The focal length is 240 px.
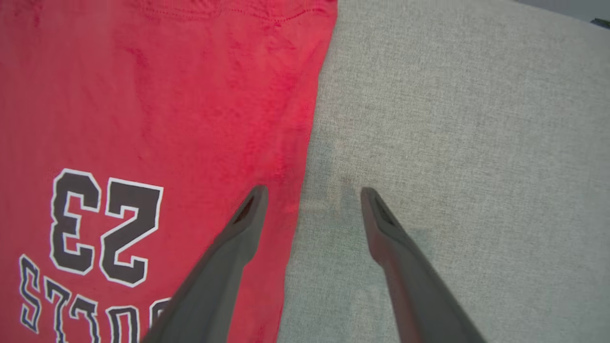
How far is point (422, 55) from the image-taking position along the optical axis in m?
0.173

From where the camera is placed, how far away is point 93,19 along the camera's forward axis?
0.154 meters

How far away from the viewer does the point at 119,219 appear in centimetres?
16.5

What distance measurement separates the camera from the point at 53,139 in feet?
0.522

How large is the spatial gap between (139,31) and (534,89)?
29.7 centimetres

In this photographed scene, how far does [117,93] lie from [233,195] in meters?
0.108

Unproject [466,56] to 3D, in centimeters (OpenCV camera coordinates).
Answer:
(12.4, -8.7, 17.4)

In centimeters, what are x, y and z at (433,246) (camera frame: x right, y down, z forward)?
(9.6, 5.7, 17.3)

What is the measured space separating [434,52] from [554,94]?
0.346 ft

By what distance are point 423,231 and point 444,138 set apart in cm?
7.1

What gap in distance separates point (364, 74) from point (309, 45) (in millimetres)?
44

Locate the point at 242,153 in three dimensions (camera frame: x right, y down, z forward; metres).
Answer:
(-0.044, -0.012, 0.162)

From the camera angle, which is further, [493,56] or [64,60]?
[493,56]

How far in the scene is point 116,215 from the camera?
0.165 meters

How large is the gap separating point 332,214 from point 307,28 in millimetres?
134

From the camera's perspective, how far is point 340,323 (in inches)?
6.86

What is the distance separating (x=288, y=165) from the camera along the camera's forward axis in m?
0.165

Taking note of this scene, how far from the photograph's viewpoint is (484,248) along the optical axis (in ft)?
0.576

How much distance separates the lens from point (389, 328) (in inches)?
6.87
